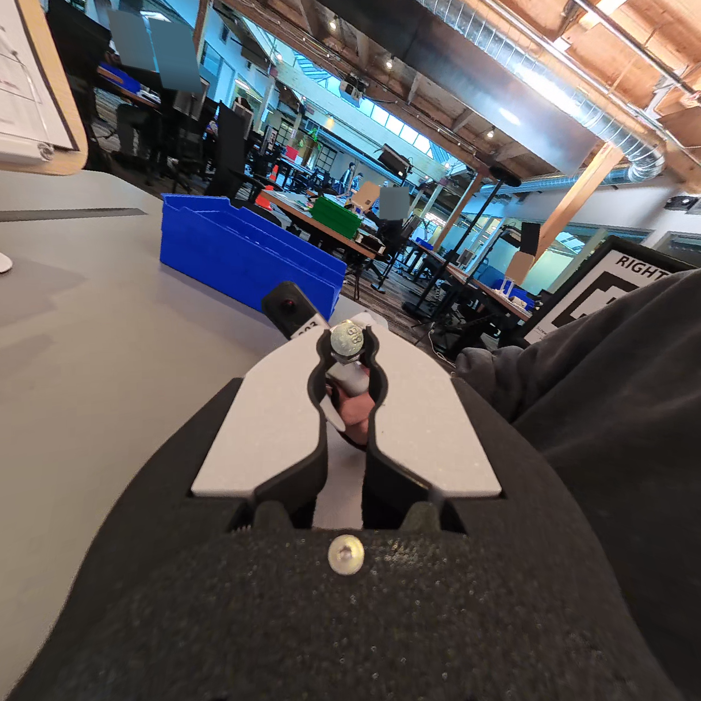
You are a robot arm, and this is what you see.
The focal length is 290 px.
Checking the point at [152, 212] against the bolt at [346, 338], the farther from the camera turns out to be the point at [152, 212].
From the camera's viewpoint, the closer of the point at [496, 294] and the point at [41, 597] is the point at [41, 597].
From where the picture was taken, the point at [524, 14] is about three hundred centimetres away.
